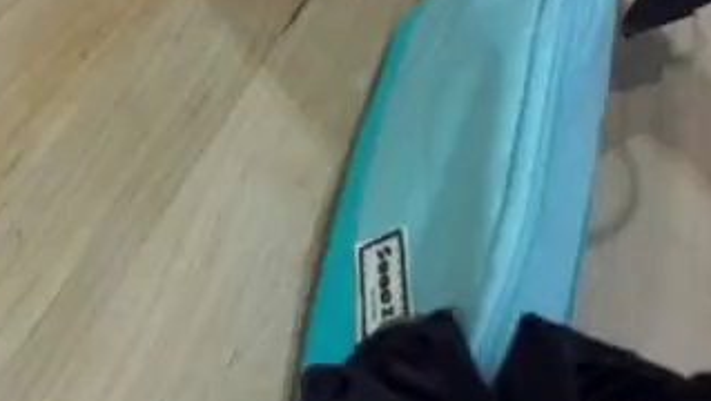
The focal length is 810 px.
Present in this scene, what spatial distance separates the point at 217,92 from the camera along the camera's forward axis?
12.32 inches

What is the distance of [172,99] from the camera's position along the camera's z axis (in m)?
0.303

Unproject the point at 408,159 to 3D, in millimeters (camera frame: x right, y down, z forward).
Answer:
(15, -12, 244)

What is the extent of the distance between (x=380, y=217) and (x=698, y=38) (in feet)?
0.921

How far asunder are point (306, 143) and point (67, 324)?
0.117 meters

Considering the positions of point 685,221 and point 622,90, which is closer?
point 685,221

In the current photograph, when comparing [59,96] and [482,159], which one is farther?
[59,96]

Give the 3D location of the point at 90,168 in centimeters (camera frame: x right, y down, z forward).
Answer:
(-9.1, -1.1, 27.3)

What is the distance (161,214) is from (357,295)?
0.080 m

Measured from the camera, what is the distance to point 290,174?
0.302 metres

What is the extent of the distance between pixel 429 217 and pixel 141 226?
0.100 metres

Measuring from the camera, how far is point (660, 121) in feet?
1.303

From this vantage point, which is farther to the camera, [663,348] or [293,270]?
[663,348]

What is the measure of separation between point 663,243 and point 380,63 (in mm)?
140

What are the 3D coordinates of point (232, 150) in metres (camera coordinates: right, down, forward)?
(-0.045, -0.018, 0.299)

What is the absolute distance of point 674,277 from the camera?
0.340 meters

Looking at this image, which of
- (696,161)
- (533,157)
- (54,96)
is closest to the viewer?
(533,157)

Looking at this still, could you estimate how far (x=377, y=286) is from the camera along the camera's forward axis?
230 mm

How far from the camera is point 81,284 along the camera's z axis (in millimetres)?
248

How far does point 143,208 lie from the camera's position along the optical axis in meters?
0.272

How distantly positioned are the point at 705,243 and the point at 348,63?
17.0cm

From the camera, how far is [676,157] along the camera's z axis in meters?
0.386

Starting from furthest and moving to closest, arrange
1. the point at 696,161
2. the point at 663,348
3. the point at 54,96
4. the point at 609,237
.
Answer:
1. the point at 696,161
2. the point at 609,237
3. the point at 663,348
4. the point at 54,96
